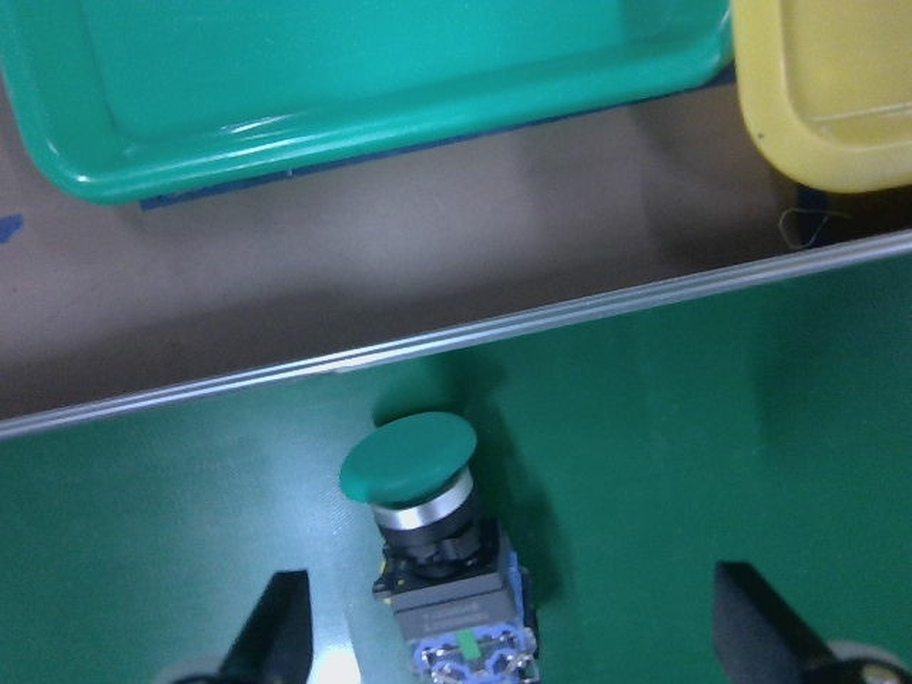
Tell me, which is closer to the gripper's fingertips: the yellow tray located at x=824, y=64 or the green button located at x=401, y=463? Answer in JSON. -> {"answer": "green button"}
Could you check if the green tray located at x=144, y=99 is to the left or right of the green button in this image? Answer in JSON. -> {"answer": "left"}
In the image, to move the green button to the green tray located at x=144, y=99, is the direction down or up? Answer in JSON. -> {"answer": "up"}
Is it true that advancing the gripper 15 cm would make its fingertips undershoot the green tray located at x=144, y=99? Answer in JSON. -> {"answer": false}
